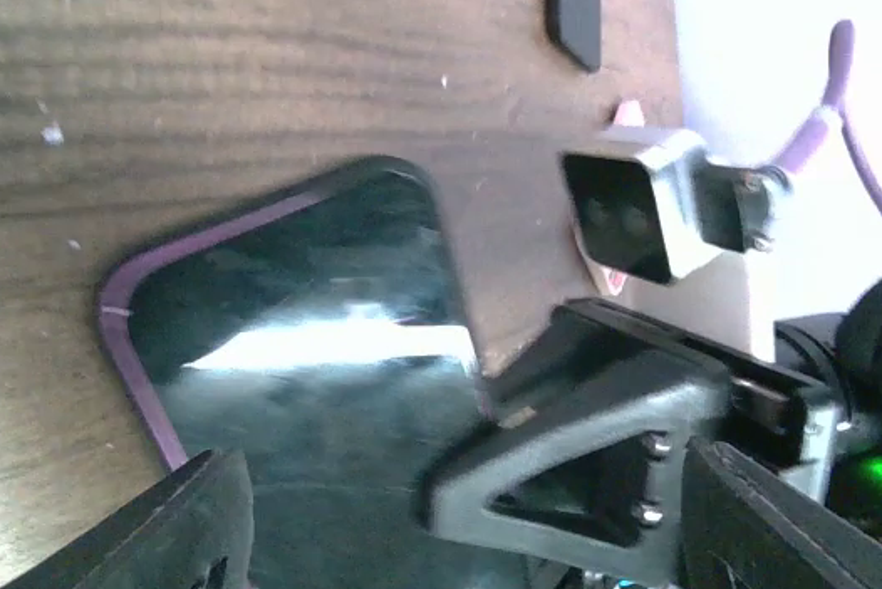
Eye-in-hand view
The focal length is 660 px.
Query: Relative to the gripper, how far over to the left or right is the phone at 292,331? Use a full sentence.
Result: The off-center distance of the phone at 292,331 from the gripper centerline is 38 millimeters left.
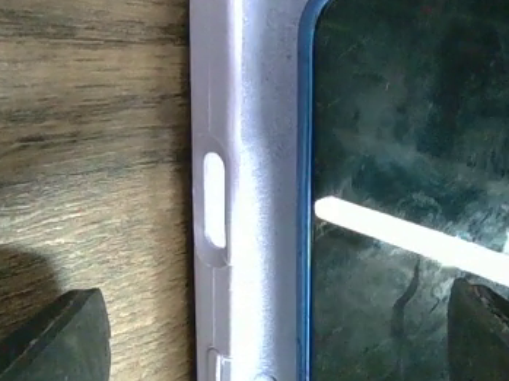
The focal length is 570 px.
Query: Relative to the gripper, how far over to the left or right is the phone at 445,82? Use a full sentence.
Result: The off-center distance of the phone at 445,82 from the gripper centerline is 35 millimeters right.
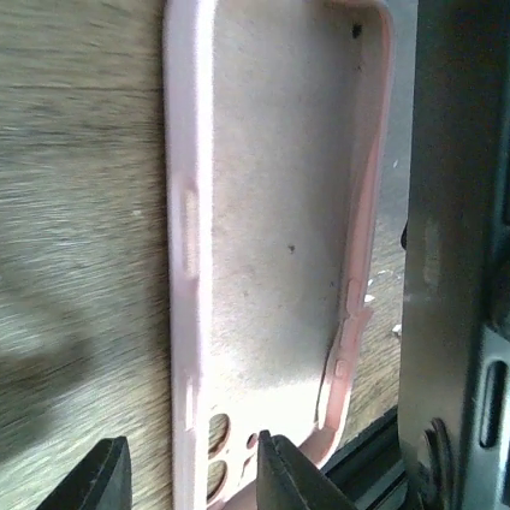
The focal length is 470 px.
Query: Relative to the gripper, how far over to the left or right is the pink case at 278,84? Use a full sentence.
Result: The off-center distance of the pink case at 278,84 from the gripper centerline is 22 millimeters right.
